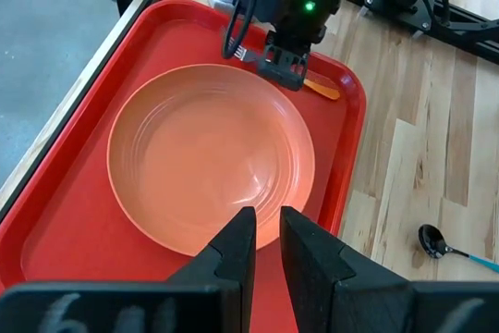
Measured from the camera, the red tray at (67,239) is 34 cm away.
Seen from the wrist camera, the red tray sits off the gripper axis vertically, at 13 cm down.
The side of the gripper that the red tray is on is the left.
